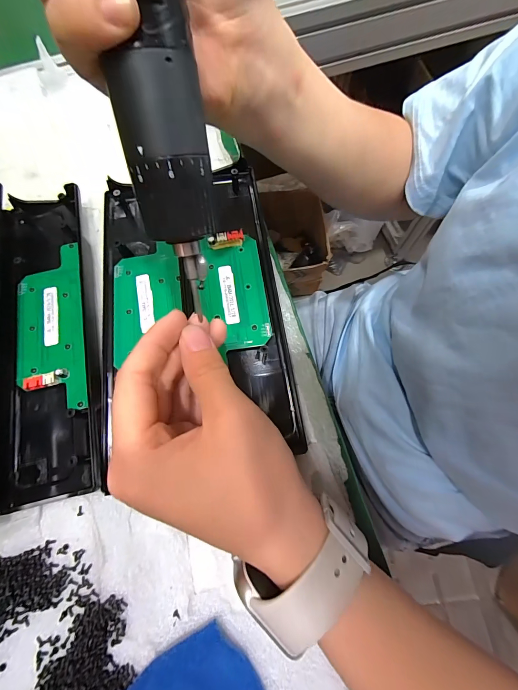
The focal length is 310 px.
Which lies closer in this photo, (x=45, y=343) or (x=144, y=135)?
(x=144, y=135)

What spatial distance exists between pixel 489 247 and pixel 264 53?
0.527 feet

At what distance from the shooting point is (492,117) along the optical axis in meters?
0.194

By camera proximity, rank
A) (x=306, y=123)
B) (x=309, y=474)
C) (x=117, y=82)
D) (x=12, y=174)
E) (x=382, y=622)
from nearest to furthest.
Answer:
(x=117, y=82), (x=382, y=622), (x=306, y=123), (x=309, y=474), (x=12, y=174)

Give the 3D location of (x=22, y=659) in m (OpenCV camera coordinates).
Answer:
(-0.137, 0.181, 0.178)

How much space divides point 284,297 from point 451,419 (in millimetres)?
149

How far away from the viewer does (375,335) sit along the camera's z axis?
347 mm

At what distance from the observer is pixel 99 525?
0.199 m

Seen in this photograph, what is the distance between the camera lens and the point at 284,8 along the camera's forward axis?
0.359 meters

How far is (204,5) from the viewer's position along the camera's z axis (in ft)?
0.371

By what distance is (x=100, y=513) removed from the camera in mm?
201

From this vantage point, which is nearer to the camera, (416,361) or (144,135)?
(144,135)

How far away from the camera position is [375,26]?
39.4cm

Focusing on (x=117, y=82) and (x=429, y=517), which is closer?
(x=117, y=82)

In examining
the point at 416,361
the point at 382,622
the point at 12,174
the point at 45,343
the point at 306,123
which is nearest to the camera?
the point at 382,622

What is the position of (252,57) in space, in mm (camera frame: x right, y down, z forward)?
(-3, -125, 131)

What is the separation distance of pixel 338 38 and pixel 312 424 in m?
0.491

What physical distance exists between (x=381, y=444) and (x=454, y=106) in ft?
0.944

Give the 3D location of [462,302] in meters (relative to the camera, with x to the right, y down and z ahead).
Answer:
(0.136, -0.029, 0.209)

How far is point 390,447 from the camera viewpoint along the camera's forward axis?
1.022ft

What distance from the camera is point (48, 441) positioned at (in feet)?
0.697

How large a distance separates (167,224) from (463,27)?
1.925ft

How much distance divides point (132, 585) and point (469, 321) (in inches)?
10.66
